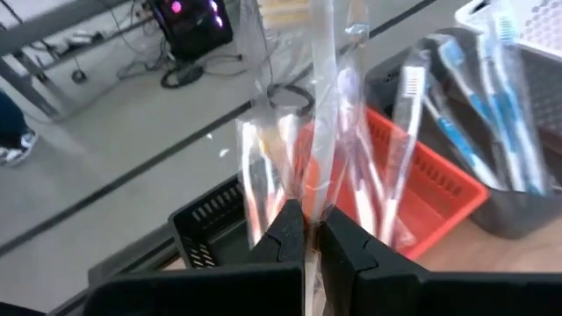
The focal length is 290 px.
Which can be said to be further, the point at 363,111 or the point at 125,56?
the point at 125,56

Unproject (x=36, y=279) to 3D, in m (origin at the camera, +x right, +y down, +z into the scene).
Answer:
(-1.093, 0.525, 1.246)

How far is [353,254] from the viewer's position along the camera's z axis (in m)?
0.066

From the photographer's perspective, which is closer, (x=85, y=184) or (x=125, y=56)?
(x=85, y=184)

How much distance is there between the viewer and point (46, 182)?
164.4 centimetres

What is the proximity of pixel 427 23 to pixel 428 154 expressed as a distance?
2.080m

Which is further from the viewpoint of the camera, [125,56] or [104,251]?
[125,56]

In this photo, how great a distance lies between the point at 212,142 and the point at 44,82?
1.952 metres

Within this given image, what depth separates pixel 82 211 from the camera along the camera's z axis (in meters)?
1.448

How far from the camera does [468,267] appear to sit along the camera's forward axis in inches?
9.24

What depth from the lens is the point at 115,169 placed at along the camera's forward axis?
1597 millimetres

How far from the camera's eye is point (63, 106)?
2124 millimetres

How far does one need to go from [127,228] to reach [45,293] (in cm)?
39.5

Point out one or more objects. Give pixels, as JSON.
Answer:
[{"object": "wrapped toothbrush", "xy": [327, 104]}]

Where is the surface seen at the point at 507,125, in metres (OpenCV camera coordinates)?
(0.198, -0.031, 0.248)

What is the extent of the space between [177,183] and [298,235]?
1.475m

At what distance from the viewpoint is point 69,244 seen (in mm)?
1333

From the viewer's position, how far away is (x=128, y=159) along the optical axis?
1.629m
